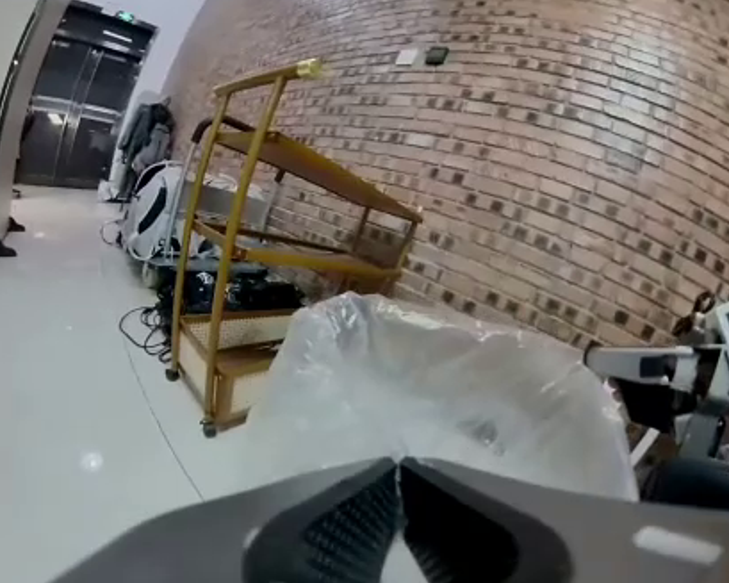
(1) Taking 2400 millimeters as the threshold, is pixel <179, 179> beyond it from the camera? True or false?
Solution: false
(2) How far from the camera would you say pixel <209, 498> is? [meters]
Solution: Pixel <209, 498> sits 0.409 meters from the camera.
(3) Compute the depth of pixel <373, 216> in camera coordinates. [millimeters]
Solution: In this image, the depth of pixel <373, 216> is roughly 1147 millimeters.
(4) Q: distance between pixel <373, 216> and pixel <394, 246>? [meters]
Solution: The vector from pixel <373, 216> to pixel <394, 246> has a length of 0.174 meters.
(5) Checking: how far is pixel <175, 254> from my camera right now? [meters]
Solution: Pixel <175, 254> has a depth from the camera of 1.134 meters.
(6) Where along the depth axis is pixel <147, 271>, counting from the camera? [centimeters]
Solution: From the lens, pixel <147, 271> is about 114.8 centimeters away.
